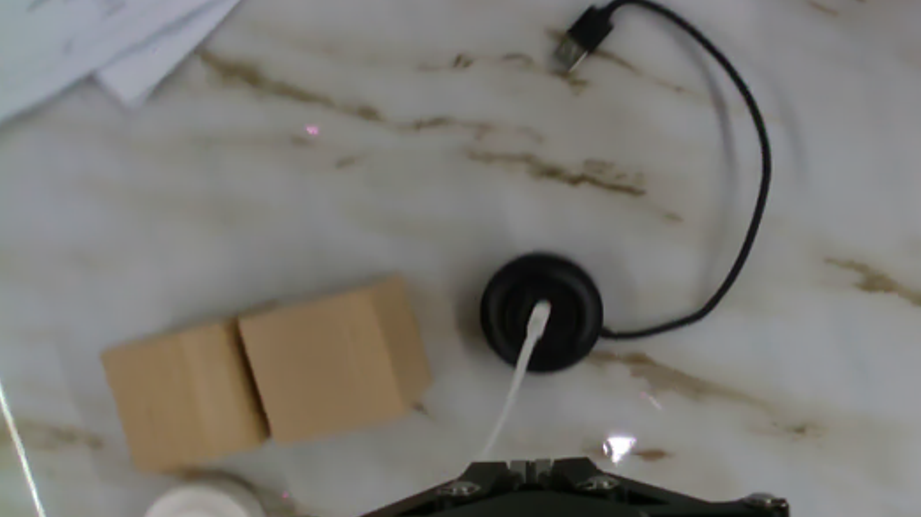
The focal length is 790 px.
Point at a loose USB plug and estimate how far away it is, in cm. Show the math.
Location: (577, 36)
Opposite edges: (561, 64), (604, 12)
Size in pixels = sqrt((604 - 561)^2 + (64 - 12)^2) = 67 px
Actual size: about 3.1 cm
Depth = focal length * actual size / size in pixels = 790 * 3.1 / 67 = 36.6 cm
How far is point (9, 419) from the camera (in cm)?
41.9
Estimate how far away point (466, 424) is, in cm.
40.6
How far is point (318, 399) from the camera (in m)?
0.350
